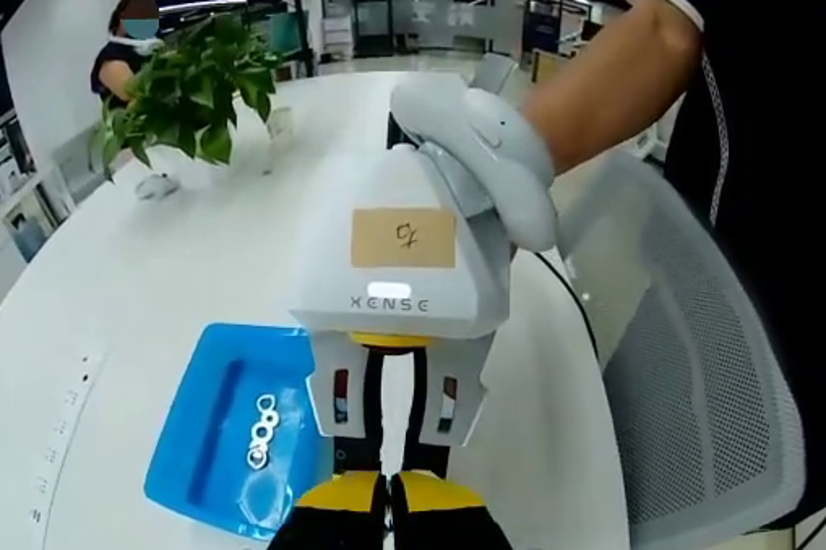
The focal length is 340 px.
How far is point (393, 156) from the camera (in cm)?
8.9
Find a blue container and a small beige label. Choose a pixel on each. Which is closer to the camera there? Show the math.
Blue container: pixel (202, 477), depth ~ 23.9 cm
Small beige label: pixel (388, 236), depth ~ 8.2 cm
Compare the depths: 8.2 < 23.9
Answer: small beige label
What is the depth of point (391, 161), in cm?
8.8
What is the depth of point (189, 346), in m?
0.336
